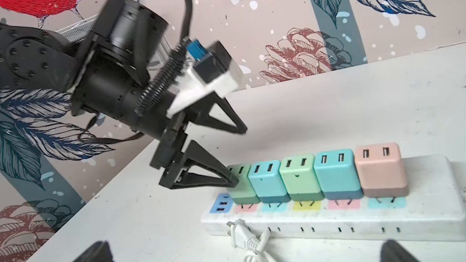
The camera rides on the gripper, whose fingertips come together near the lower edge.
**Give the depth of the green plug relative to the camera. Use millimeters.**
343 mm

